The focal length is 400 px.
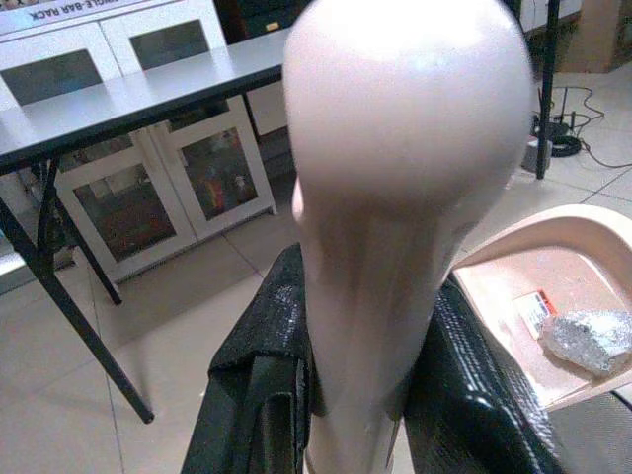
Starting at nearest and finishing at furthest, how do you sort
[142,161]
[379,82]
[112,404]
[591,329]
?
[379,82]
[591,329]
[112,404]
[142,161]

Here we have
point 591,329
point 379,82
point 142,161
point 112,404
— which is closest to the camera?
point 379,82

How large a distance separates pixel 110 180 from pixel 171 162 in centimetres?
18.0

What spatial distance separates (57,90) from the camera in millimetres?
1053

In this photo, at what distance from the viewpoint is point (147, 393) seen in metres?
0.943

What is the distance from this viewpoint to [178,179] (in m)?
1.257

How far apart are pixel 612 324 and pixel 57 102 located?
45.23 inches

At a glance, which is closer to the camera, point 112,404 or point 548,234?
point 548,234

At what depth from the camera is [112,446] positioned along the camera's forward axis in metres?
0.850

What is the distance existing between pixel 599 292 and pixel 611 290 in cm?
1.3

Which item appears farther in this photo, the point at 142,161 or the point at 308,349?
the point at 142,161

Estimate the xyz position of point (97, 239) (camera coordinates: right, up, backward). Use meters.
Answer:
(-0.661, -0.007, -1.193)

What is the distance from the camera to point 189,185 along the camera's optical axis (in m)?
1.283

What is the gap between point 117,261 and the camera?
49.18 inches

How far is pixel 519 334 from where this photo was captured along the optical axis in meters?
0.555

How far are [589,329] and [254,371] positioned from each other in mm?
558

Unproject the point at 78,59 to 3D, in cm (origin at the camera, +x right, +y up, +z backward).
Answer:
(-63.2, 46.6, -104.7)

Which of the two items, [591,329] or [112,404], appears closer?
[591,329]

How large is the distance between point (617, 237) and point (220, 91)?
2.048 feet

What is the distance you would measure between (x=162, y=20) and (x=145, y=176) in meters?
0.438

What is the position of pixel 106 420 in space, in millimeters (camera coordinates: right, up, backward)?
(-483, -416, -906)

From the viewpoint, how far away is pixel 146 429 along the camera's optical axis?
86.6 centimetres

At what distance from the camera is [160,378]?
0.972 meters
